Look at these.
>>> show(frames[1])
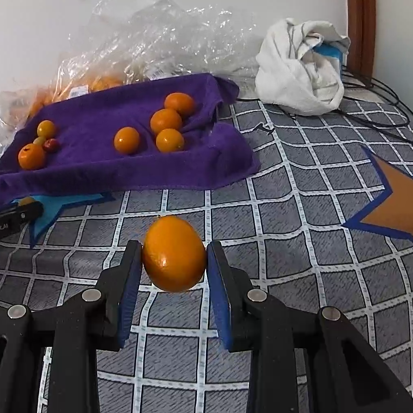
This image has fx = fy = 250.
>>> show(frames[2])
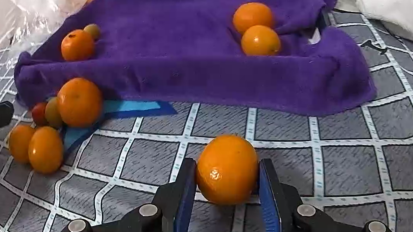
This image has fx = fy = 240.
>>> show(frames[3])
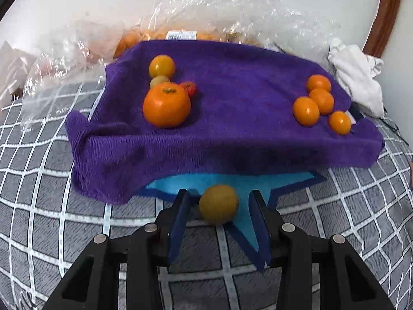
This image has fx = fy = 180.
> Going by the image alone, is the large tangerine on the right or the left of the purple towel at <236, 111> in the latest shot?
Left
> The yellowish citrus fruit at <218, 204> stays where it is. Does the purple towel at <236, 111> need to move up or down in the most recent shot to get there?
Down
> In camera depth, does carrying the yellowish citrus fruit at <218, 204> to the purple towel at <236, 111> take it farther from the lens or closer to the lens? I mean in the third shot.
Farther
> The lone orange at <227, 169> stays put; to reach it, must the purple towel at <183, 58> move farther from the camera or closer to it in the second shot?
Closer
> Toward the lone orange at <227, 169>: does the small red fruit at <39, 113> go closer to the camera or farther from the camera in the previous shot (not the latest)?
Closer
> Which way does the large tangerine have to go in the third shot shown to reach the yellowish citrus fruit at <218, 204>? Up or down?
Down
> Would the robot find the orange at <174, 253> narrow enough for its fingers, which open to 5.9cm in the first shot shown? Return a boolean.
True
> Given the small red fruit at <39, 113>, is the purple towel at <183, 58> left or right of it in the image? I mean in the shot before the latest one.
Right
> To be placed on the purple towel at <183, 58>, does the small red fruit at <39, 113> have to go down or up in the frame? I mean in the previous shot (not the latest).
Up
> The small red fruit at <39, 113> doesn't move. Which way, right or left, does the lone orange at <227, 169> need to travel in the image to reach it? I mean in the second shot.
Left
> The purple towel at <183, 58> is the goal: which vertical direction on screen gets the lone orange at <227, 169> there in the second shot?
Up
